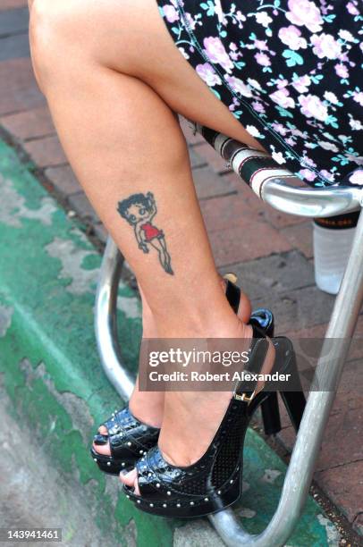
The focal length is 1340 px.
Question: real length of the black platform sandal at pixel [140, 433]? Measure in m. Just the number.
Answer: 0.30

